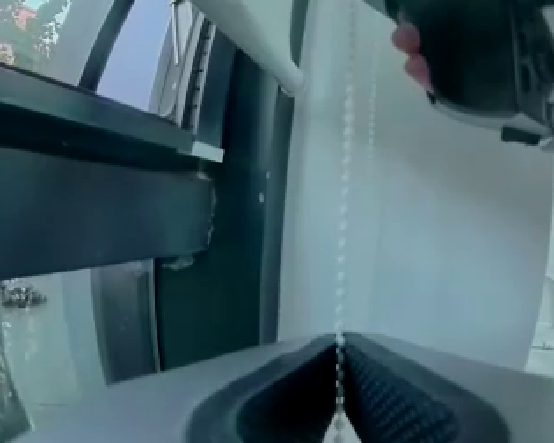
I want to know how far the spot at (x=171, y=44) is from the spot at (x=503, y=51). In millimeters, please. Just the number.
295
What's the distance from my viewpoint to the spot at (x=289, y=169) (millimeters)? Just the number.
242
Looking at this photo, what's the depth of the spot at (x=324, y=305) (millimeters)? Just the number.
232
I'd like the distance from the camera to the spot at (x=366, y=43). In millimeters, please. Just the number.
203
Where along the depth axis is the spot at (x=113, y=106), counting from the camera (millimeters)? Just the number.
132
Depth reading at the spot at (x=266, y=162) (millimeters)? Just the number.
212
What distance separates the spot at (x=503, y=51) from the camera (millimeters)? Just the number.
77
